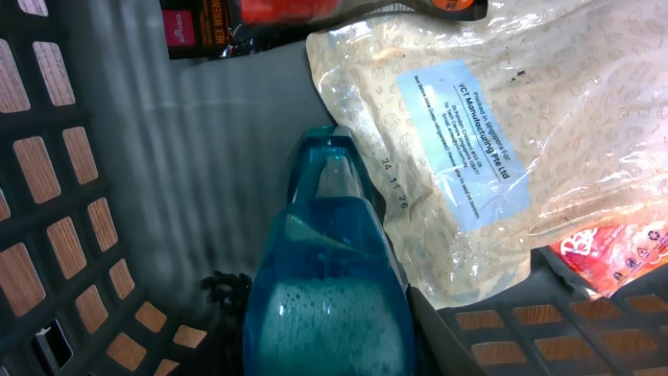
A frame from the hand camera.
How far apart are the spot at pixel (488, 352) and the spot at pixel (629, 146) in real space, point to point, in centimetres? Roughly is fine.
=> approx. 12 cm
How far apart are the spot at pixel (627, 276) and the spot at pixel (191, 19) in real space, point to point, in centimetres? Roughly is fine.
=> approx. 25 cm
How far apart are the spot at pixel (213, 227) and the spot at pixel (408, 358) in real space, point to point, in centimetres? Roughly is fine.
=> approx. 15 cm
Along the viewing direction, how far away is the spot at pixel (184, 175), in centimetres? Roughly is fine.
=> approx. 18 cm
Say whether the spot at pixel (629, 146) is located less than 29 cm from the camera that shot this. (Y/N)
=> Y
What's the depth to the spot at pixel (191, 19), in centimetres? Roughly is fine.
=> approx. 15 cm
